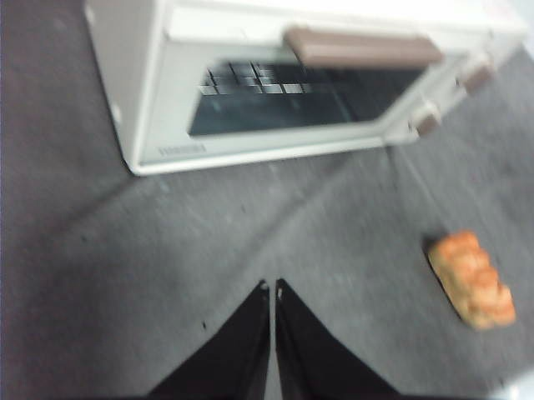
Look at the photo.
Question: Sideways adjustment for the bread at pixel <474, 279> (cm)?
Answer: right 21.2 centimetres

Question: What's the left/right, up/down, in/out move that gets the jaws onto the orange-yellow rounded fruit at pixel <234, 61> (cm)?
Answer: orange-yellow rounded fruit not visible

